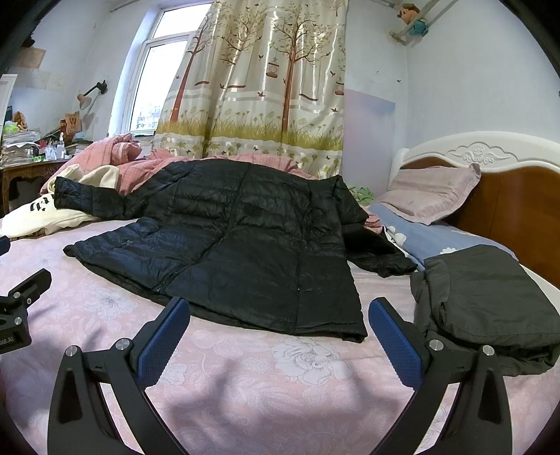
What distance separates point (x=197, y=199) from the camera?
Roughly 53.4 cm
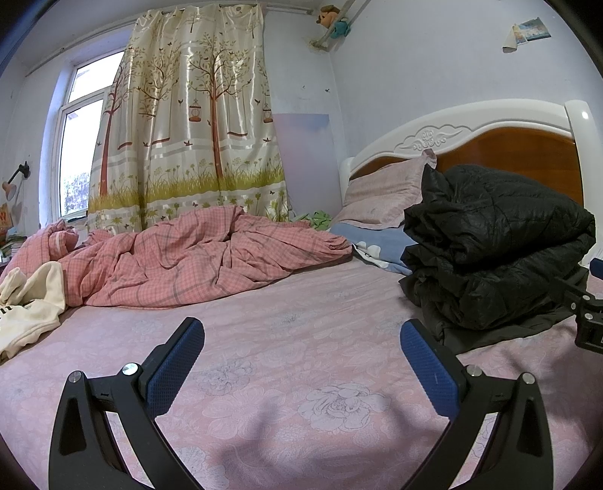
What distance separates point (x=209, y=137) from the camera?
Roughly 112.3 cm
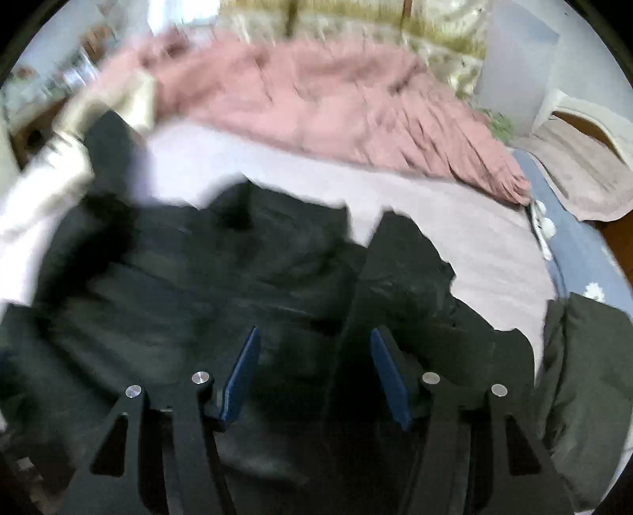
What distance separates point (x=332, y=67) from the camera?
Roughly 42.5 cm
